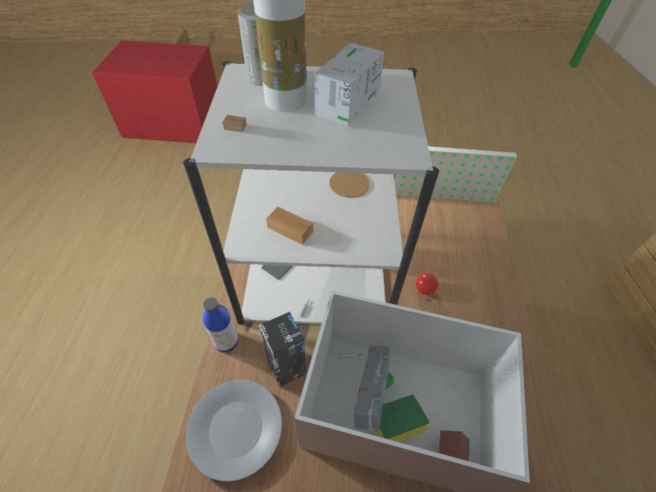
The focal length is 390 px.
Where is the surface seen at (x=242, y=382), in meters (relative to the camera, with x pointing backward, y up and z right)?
(-0.896, -0.310, -0.195)

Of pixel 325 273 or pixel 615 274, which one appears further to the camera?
pixel 615 274

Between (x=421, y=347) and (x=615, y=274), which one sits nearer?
(x=421, y=347)

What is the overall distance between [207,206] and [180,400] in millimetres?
1129

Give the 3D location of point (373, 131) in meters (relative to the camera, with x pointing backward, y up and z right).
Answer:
(-0.662, 0.192, 0.076)

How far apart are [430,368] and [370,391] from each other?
0.783 ft

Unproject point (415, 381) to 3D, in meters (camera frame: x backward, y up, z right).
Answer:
(-0.922, -0.318, 0.204)

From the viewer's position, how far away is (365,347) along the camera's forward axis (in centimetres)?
97.0

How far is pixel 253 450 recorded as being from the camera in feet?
2.700

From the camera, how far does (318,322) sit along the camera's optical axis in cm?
100.6

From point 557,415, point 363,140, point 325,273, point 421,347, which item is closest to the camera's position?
point 363,140

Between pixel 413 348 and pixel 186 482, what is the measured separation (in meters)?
0.551

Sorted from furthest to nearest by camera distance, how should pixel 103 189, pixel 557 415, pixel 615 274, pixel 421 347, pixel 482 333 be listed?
pixel 103 189 > pixel 615 274 > pixel 557 415 > pixel 421 347 > pixel 482 333

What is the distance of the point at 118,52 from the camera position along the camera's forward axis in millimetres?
2310

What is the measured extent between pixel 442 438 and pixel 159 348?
1254mm

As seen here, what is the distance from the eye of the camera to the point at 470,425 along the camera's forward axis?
86.6cm

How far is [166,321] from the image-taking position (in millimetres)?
1718

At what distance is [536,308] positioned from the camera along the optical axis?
1.799 meters

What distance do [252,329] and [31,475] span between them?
1.063 m

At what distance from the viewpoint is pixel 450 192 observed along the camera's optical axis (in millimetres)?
1359

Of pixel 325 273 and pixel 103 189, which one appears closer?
pixel 325 273

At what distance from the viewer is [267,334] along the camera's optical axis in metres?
0.784

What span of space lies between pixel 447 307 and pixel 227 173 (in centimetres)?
167.0
